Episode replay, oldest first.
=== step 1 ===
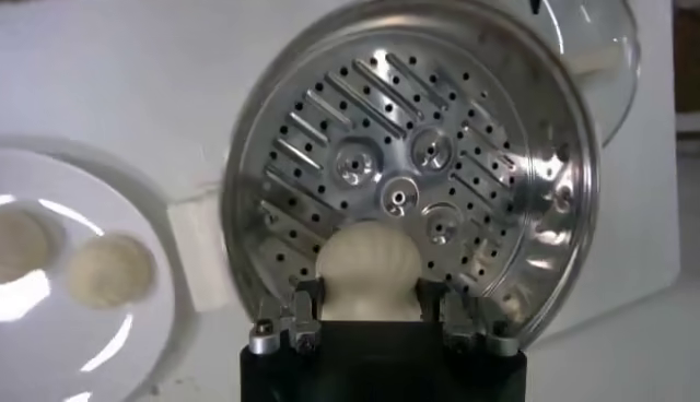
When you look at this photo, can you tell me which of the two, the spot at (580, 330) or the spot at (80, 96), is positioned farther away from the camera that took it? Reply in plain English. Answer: Of the spot at (580, 330) and the spot at (80, 96), the more remote from the camera is the spot at (580, 330).
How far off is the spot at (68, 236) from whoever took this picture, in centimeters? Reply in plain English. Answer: Seen from the camera, the spot at (68, 236) lies at a depth of 37.2 centimetres.
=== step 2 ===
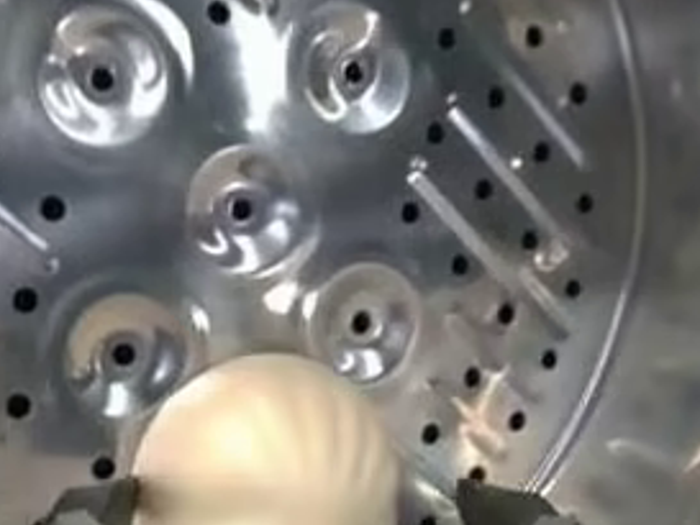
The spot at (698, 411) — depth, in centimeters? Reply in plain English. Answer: The spot at (698, 411) is at a depth of 25.3 centimetres.
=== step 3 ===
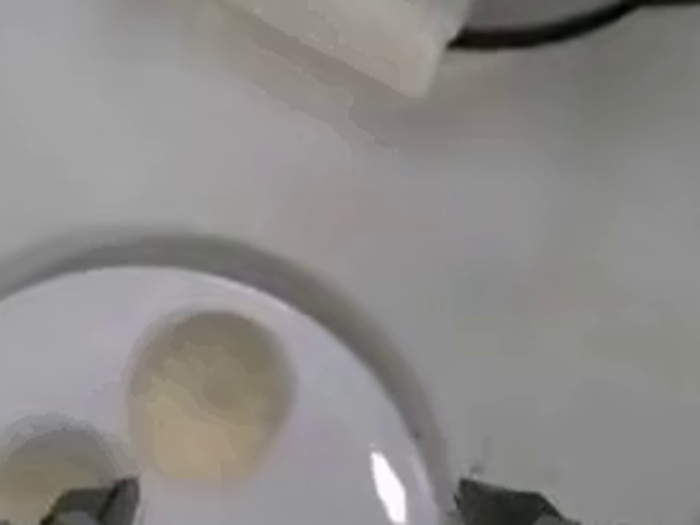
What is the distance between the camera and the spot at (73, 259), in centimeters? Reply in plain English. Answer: The scene depth at the spot at (73, 259) is 39.6 centimetres.
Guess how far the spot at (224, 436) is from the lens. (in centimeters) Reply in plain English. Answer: Relative to the camera, the spot at (224, 436) sits at a depth of 40.2 centimetres.
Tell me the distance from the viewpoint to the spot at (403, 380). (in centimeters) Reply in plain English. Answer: The spot at (403, 380) appears at a camera distance of 42.8 centimetres.
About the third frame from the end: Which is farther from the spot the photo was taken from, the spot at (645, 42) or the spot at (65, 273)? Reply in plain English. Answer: For the spot at (645, 42) versus the spot at (65, 273), the deeper object is the spot at (645, 42).
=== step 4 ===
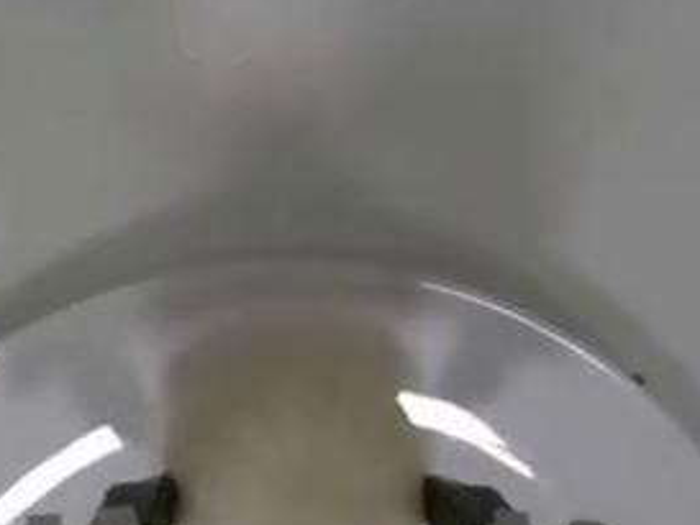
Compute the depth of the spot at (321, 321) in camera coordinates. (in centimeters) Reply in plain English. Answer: The camera is separated from the spot at (321, 321) by 23.9 centimetres.
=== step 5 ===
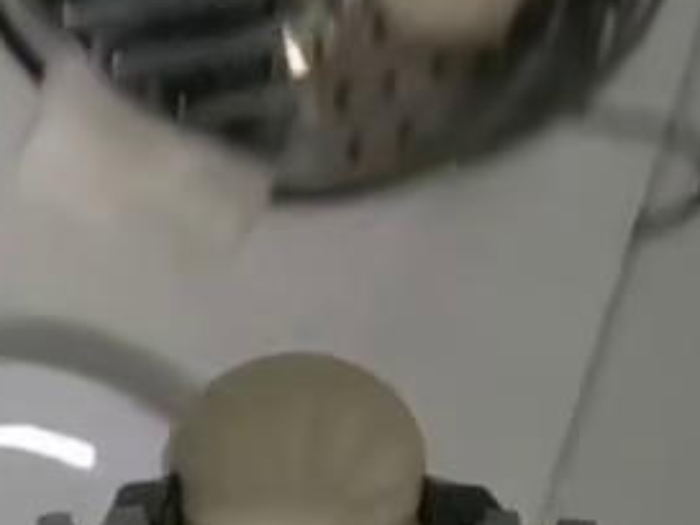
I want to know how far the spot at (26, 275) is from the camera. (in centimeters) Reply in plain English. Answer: The picture puts the spot at (26, 275) at a depth of 44.5 centimetres.
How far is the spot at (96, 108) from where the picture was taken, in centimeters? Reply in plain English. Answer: The z-distance from the camera to the spot at (96, 108) is 36.1 centimetres.
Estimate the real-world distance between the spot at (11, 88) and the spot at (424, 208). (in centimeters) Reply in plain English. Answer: From the spot at (11, 88) to the spot at (424, 208) it is 25.5 centimetres.
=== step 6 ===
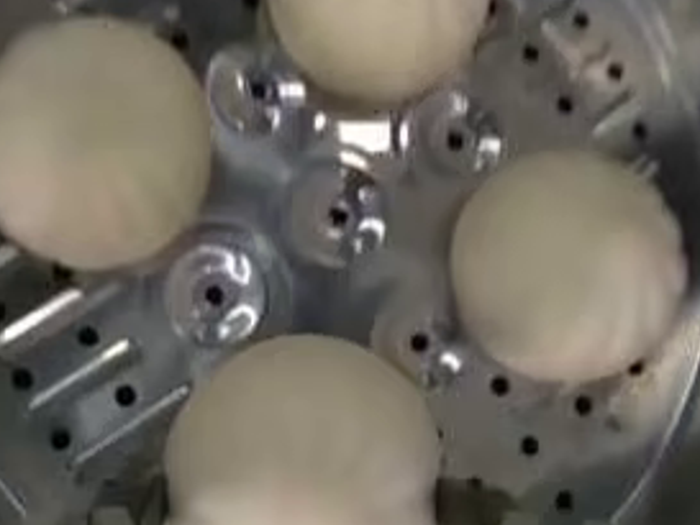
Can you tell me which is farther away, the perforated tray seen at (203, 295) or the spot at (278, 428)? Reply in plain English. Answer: Ranking the perforated tray seen at (203, 295) and the spot at (278, 428) by depth, the farther comes out as the perforated tray seen at (203, 295).
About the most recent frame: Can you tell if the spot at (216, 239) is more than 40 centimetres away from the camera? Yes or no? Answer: no
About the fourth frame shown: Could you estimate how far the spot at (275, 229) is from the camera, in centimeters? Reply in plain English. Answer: The distance between the lens and the spot at (275, 229) is 25.3 centimetres.
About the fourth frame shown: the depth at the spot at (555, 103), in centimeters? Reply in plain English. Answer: The picture puts the spot at (555, 103) at a depth of 27.6 centimetres.
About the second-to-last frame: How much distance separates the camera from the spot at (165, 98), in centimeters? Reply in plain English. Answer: The distance from the camera to the spot at (165, 98) is 35.4 centimetres.
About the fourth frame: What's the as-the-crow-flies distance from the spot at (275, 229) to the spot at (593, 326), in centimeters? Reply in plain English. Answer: From the spot at (275, 229) to the spot at (593, 326) it is 10.5 centimetres.
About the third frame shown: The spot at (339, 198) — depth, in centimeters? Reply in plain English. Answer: The range from the camera to the spot at (339, 198) is 43.4 centimetres.
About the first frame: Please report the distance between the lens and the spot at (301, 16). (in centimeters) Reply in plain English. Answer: From the lens, the spot at (301, 16) is about 40.4 centimetres away.
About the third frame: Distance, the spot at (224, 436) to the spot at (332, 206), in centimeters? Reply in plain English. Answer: The distance from the spot at (224, 436) to the spot at (332, 206) is 12.8 centimetres.
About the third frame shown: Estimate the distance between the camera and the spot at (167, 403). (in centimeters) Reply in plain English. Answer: The camera sees the spot at (167, 403) at a depth of 39.5 centimetres.
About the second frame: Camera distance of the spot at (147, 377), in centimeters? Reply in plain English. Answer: From where the picture was taken, the spot at (147, 377) is about 23.4 centimetres away.
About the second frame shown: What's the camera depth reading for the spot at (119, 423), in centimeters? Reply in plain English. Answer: The distance between the lens and the spot at (119, 423) is 24.3 centimetres.
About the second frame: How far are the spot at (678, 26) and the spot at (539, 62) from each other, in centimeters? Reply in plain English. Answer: The distance of the spot at (678, 26) from the spot at (539, 62) is about 4.0 centimetres.
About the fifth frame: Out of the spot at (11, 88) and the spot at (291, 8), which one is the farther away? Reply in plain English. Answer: Ranking the spot at (11, 88) and the spot at (291, 8) by depth, the farther comes out as the spot at (11, 88).
